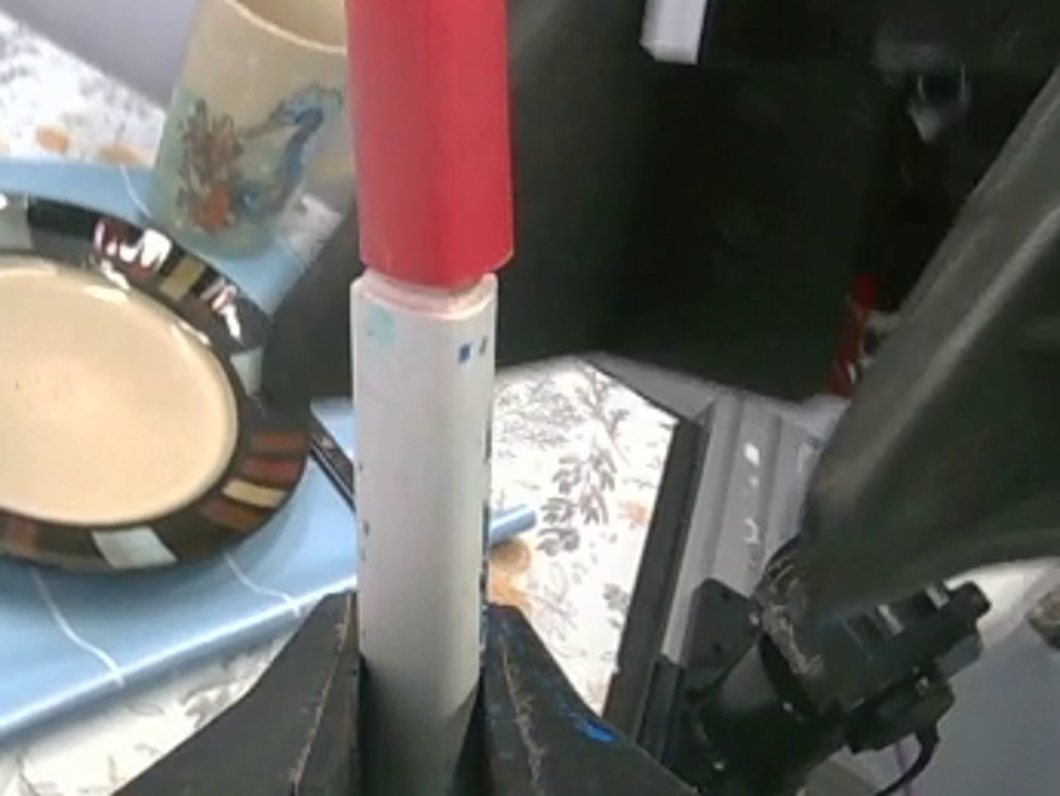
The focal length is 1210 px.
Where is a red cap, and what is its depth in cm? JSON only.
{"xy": [422, 72], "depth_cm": 8.8}
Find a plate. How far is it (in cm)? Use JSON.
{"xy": [41, 385], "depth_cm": 52.6}
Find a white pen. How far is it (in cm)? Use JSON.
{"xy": [413, 533], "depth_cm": 10.8}
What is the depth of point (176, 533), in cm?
49.1
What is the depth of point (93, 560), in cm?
45.9
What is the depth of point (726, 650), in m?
0.618
